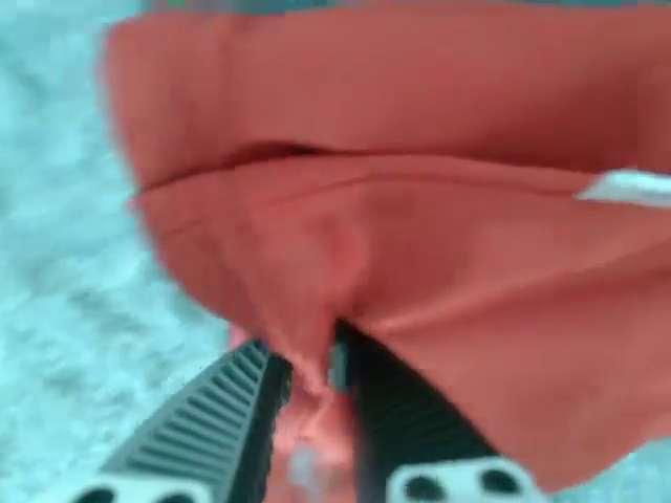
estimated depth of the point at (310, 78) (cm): 8.6
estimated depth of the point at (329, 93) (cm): 8.7
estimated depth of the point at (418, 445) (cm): 8.5
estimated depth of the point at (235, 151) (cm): 9.2
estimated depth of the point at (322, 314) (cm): 11.7
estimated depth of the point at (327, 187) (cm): 9.7
